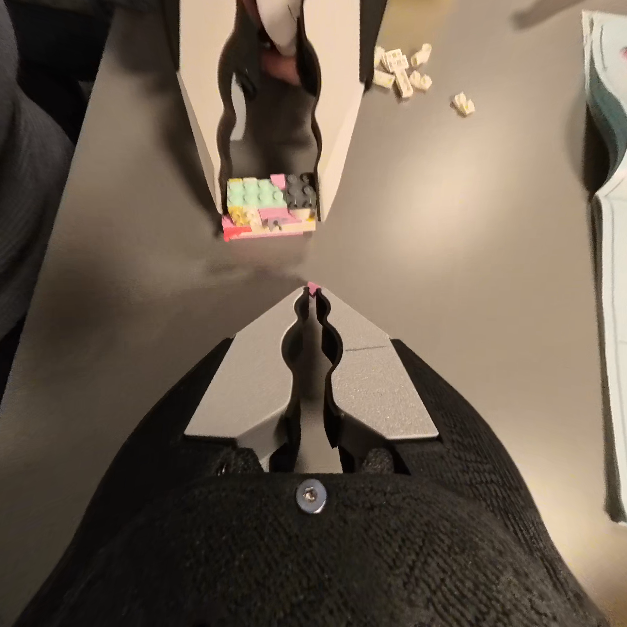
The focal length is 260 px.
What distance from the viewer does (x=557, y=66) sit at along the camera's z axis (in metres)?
0.21

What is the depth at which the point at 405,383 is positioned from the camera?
0.08 m

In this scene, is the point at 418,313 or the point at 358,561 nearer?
the point at 358,561

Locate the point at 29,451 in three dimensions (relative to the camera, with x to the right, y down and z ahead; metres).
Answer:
(-0.152, 0.074, 0.141)

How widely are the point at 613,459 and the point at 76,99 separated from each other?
600 mm

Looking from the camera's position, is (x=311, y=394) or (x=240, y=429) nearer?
(x=240, y=429)

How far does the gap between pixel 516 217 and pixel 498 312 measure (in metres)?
0.07

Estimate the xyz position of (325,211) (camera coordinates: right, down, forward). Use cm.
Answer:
(0.7, -5.7, 14.8)

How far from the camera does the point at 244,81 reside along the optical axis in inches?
5.81

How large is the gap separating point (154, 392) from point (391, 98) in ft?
0.87

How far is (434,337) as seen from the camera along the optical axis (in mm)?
156

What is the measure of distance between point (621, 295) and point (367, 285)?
15.5 cm

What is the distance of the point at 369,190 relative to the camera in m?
0.18

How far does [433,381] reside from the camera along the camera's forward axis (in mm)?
79

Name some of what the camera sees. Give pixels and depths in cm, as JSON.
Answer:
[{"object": "grey bench", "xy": [441, 220], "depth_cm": 17.6}]

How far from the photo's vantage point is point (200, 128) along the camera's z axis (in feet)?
0.43

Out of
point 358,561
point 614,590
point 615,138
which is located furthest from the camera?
point 615,138

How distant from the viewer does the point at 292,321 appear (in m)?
0.10
